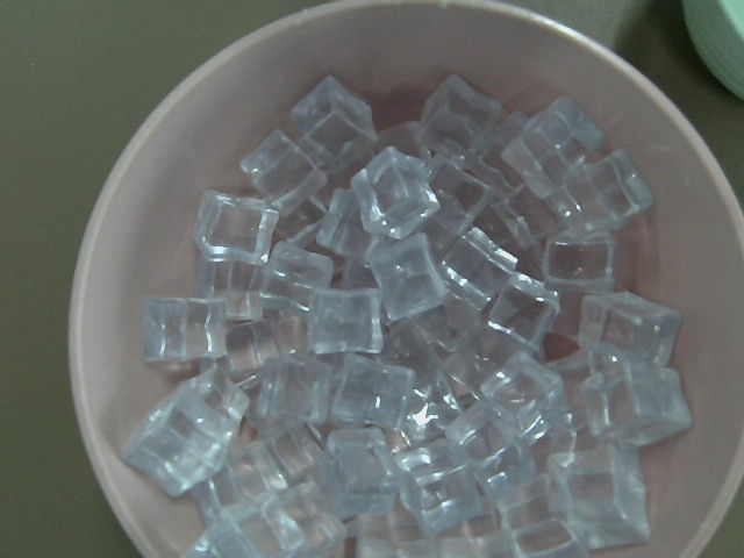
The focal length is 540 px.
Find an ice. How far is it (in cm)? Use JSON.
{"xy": [234, 227], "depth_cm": 19.9}
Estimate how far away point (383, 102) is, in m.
0.200
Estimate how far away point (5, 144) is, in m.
0.268
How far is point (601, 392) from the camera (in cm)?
18.1
